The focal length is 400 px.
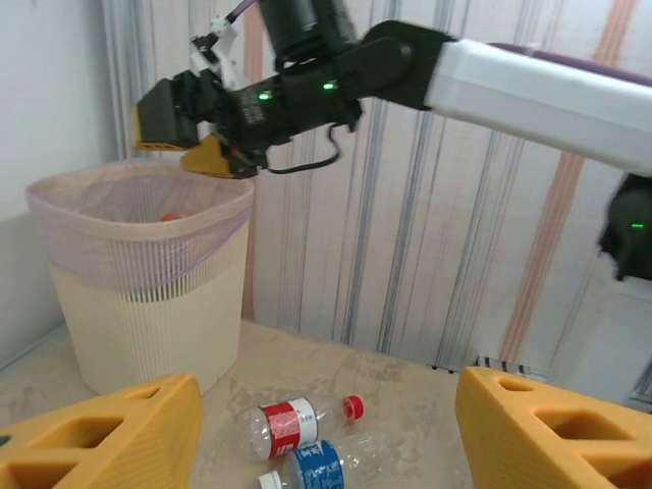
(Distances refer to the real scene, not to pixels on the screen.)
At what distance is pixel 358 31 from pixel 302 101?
35.0 centimetres

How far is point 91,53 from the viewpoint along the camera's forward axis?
735 mm

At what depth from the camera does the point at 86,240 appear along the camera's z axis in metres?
0.43

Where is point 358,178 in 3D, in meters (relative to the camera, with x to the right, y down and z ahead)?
(0.063, -0.110, 0.695)

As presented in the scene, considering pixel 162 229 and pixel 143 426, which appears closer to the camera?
pixel 143 426

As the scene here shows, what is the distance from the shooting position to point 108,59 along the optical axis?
757 millimetres

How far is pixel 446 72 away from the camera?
11.81 inches

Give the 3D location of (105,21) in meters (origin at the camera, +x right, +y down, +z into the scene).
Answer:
(-0.378, -0.384, 0.686)

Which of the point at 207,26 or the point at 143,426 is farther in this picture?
the point at 207,26

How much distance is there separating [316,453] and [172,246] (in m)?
0.29

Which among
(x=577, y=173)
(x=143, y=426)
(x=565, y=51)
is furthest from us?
(x=577, y=173)

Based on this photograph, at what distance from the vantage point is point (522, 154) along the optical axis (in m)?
0.61

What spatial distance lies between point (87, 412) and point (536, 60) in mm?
331

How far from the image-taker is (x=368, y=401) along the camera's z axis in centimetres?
61.7

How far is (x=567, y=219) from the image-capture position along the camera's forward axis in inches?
24.47

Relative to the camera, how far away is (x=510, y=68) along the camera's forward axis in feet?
0.94

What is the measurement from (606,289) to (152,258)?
17.20 inches
